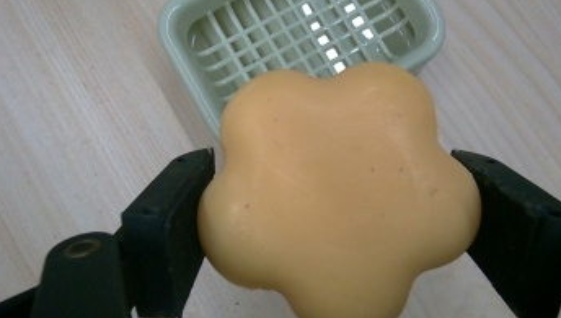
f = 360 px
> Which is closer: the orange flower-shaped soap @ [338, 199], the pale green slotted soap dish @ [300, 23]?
The closer one is the orange flower-shaped soap.
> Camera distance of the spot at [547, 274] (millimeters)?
Estimated at 66 mm.
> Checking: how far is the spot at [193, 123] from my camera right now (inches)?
Its depth is about 7.4 in.
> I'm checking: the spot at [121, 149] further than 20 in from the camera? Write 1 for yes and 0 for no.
0
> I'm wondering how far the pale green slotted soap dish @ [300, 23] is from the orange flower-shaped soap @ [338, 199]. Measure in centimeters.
I'd say 13.6 cm.
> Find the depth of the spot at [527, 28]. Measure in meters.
The camera is 0.196 m from the spot at [527, 28].
